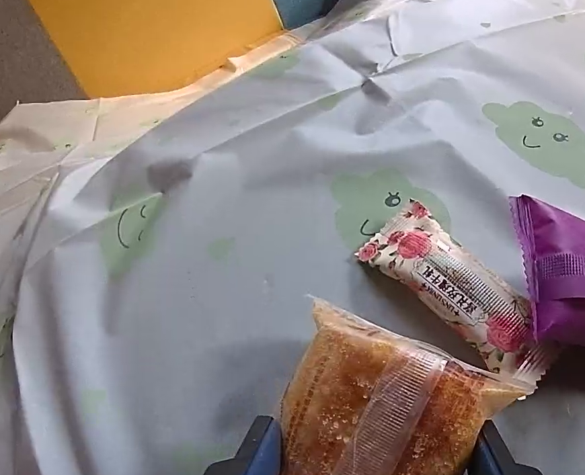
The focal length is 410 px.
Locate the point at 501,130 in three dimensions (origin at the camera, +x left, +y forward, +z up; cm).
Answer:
(-9.9, 18.2, 5.7)

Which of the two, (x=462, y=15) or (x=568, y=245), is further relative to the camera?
(x=462, y=15)

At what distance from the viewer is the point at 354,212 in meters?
0.176

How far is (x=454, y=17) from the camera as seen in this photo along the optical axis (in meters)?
0.256

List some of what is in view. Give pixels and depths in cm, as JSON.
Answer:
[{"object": "table", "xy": [255, 226], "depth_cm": 18.7}]

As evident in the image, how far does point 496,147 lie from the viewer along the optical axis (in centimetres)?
17.6

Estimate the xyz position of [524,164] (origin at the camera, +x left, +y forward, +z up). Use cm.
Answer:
(-10.3, 16.6, 3.8)

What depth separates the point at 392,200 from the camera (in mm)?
174

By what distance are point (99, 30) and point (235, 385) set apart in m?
0.728

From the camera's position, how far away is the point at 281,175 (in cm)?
20.1

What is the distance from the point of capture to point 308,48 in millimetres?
272

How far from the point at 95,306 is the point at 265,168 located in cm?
10.8

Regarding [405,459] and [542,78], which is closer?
[405,459]

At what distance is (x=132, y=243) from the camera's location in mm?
204

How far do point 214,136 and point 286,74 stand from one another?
2.58 inches

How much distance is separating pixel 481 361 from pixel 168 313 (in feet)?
0.422

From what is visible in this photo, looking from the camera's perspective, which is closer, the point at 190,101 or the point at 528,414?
the point at 528,414

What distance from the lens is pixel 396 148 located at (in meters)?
0.191
